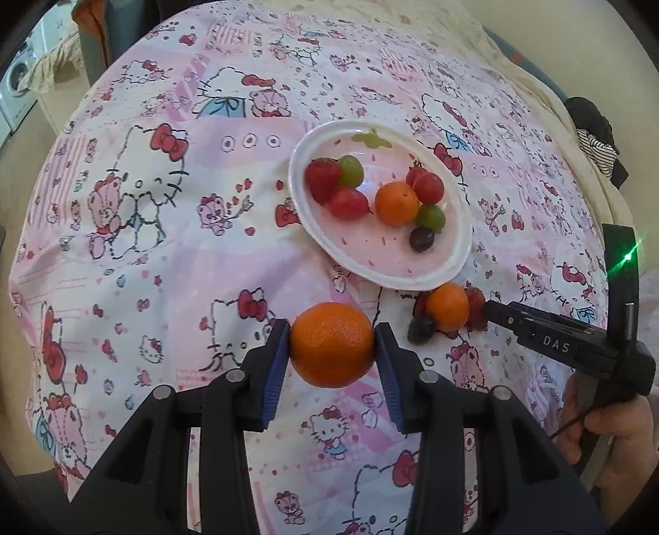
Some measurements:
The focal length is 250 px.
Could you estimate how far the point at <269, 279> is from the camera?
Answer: Somewhere near 0.174 metres.
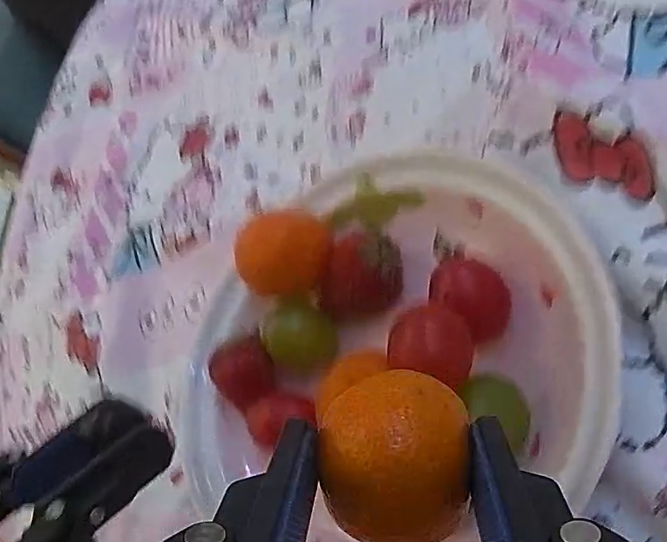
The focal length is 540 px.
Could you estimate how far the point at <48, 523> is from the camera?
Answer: Somewhere near 0.130 metres.
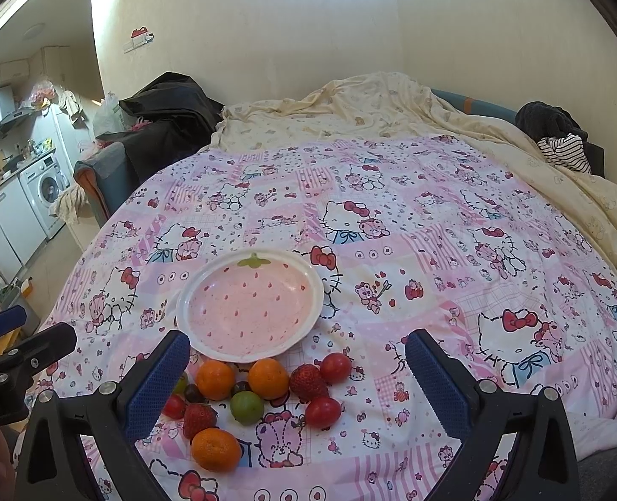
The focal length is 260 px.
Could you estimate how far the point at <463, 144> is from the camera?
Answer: Somewhere near 0.771 metres.
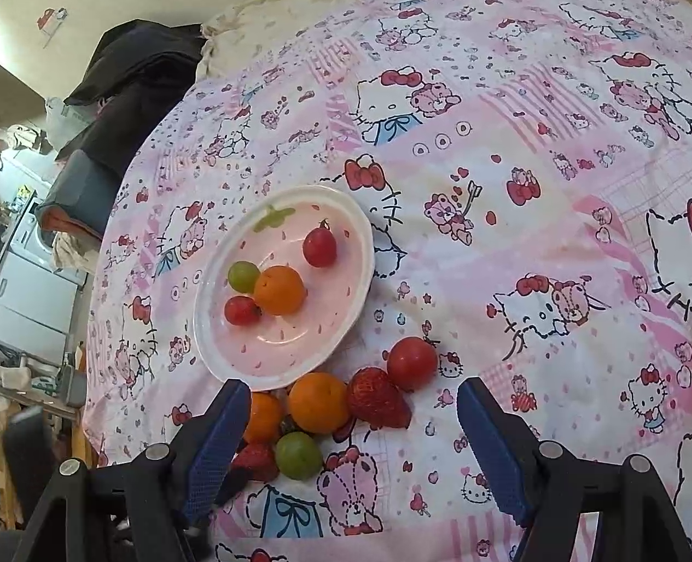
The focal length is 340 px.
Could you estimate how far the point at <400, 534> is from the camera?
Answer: Somewhere near 0.151 metres.
